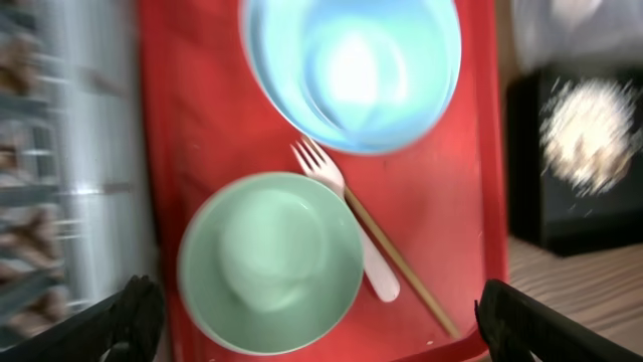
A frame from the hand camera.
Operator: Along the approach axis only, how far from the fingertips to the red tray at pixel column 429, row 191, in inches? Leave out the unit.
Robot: 7.6
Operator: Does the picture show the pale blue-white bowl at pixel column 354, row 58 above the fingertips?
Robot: yes
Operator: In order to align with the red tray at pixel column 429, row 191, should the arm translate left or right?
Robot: right
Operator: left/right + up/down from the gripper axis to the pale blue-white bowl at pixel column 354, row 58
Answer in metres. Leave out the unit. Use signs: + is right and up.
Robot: (+0.027, +0.045)
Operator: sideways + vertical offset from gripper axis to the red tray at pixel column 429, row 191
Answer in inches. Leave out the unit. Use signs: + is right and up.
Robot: (+3.9, -2.6)
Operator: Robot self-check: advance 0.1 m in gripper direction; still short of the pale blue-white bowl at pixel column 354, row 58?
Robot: yes
